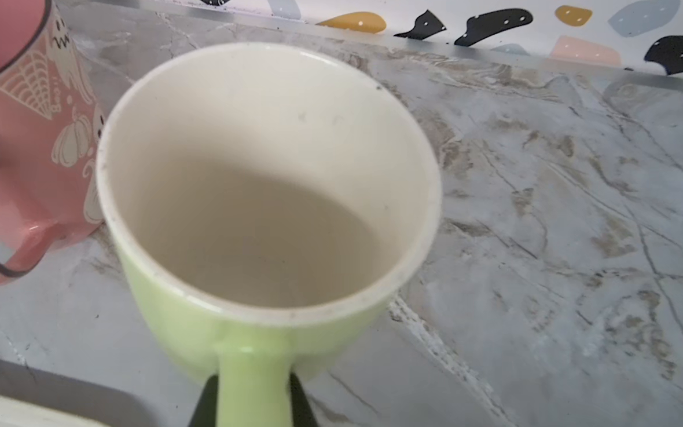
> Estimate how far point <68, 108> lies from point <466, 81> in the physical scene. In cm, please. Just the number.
27.7
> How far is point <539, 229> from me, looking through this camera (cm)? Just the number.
26.9
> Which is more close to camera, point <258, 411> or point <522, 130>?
point <258, 411>
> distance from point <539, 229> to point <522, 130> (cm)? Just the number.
7.3
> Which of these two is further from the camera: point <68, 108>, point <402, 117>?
point <68, 108>
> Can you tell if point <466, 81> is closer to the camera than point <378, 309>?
no
